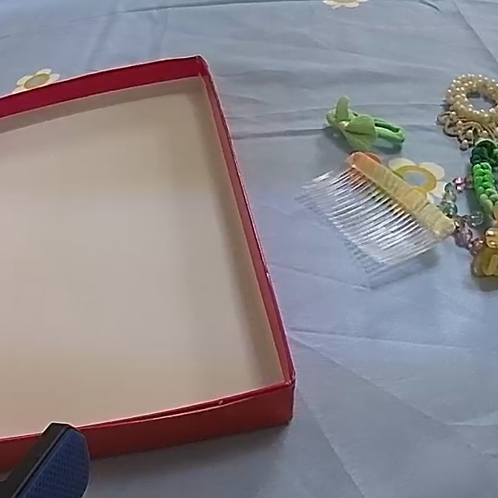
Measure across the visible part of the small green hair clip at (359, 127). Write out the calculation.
True size ≈ 4.9 cm
Edge pixels: (330, 111), (397, 149)
Apparent size = sqrt((397 - 330)^2 + (149 - 111)^2) = 77 px
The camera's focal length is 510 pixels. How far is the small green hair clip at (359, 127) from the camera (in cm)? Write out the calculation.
Distance = focal length * true size / apparent size = 510 * 4.9 / 77 = 32.5 cm
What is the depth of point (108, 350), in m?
0.211
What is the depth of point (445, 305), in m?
0.227
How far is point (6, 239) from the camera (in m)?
0.257
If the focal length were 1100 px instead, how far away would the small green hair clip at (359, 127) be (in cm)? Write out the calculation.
Distance = focal length * true size / apparent size = 1100 * 4.9 / 77 = 70.0 cm
